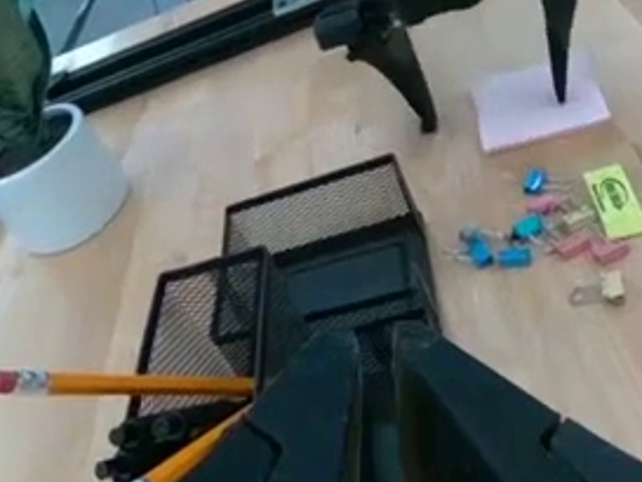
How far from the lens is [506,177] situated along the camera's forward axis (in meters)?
0.44

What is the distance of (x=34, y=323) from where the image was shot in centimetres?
51.5

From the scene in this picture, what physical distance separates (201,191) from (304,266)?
15.3 centimetres

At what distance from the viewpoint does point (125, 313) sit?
485 millimetres

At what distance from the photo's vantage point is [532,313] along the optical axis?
36.6 cm

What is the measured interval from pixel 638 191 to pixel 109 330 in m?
0.32

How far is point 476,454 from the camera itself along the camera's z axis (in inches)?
2.85

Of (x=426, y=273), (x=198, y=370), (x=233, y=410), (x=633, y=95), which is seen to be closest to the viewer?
(x=233, y=410)

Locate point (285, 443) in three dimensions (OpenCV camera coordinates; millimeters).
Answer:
(-3, 19, 71)

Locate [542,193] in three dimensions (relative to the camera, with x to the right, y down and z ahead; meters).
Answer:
(0.120, -0.026, 0.420)

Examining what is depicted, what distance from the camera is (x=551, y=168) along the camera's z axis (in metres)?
0.43

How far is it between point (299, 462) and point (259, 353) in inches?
8.65

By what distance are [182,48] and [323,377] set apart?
685 millimetres

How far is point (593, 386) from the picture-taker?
327 mm

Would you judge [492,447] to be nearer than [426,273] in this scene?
Yes

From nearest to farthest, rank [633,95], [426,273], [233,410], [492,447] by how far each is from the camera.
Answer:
[492,447] → [233,410] → [426,273] → [633,95]

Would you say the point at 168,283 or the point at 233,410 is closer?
the point at 233,410

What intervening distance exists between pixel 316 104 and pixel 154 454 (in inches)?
14.67

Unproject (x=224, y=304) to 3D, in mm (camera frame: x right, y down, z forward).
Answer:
(-41, 27, 322)

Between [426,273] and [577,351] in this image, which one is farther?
[426,273]

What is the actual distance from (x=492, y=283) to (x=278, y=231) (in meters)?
0.12

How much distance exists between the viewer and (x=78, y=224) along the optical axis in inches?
21.99

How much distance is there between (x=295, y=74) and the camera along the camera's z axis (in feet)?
2.06
